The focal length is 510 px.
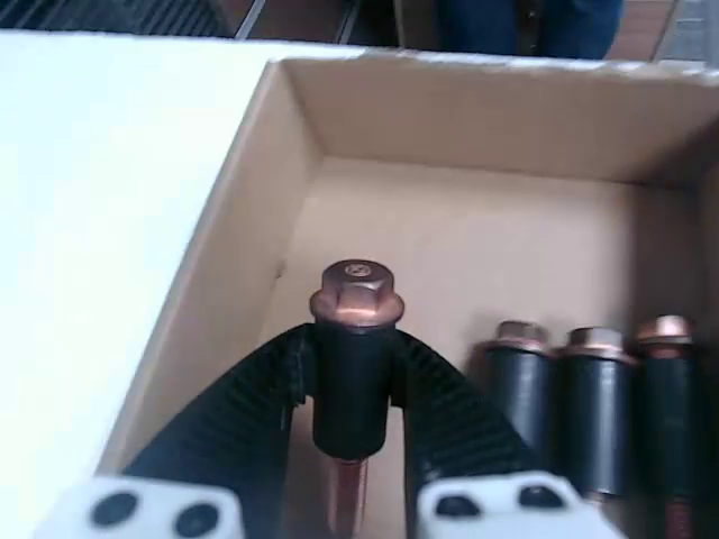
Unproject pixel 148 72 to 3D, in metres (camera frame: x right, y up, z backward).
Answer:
(-0.115, 0.103, -0.266)

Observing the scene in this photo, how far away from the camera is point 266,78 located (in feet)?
0.555

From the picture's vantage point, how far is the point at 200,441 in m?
0.089

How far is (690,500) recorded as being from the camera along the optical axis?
0.125 metres

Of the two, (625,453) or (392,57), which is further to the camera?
(392,57)

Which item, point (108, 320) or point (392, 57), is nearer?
point (392, 57)

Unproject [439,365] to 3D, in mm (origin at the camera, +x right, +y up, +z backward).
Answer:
(16, -22, -115)

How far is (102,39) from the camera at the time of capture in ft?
0.941

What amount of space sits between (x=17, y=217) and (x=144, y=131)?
6.8 cm

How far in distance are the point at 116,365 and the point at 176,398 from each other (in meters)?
0.059

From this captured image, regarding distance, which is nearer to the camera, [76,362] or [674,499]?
[674,499]

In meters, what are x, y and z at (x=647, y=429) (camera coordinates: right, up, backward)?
(0.072, -0.042, -0.133)

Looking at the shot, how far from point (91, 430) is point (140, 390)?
6.8 centimetres

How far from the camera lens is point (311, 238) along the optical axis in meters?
0.197

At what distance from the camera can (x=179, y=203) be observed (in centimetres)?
21.9

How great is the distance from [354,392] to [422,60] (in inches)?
4.17

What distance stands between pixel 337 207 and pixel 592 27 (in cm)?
73.8

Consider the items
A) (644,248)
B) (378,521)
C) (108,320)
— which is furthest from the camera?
(108,320)

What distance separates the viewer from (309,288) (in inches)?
7.40

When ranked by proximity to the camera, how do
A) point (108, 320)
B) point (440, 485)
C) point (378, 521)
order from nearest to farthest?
point (440, 485), point (378, 521), point (108, 320)

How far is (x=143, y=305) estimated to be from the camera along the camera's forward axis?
19.7 centimetres

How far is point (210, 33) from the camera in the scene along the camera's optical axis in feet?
3.041

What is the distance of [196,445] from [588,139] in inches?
5.93
